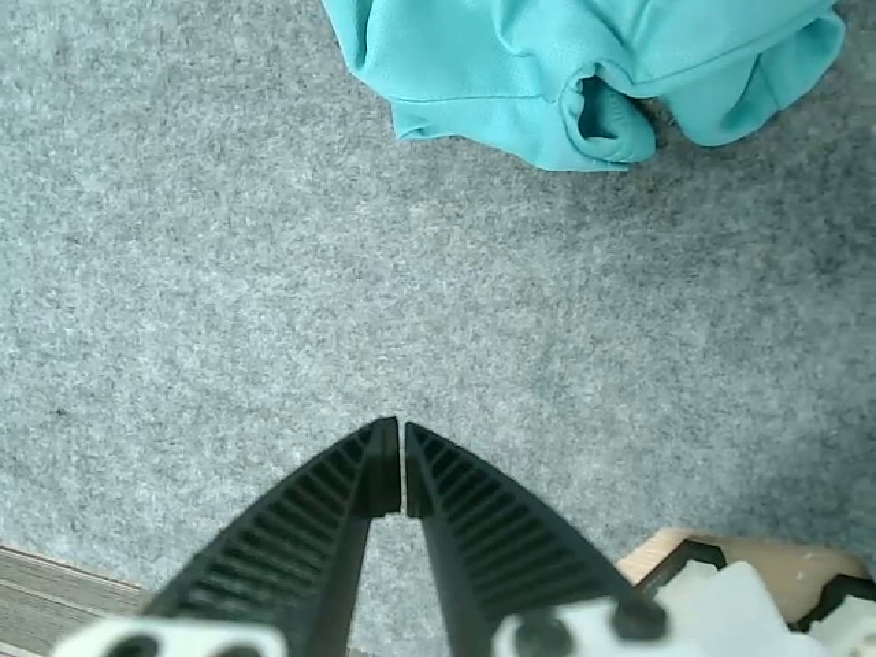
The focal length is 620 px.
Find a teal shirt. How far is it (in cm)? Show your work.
Position in the image: (589, 70)
Edge pixels: (367, 86), (815, 86)
Span in pixels = 815 − 367 = 448 px
Actual span ≈ 14.1 cm
Depth = focal length × actual span / span in pixels = 620 × 14.1 / 448 = 19.5 cm
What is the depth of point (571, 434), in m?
0.238
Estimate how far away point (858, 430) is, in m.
0.217
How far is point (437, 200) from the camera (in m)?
0.236
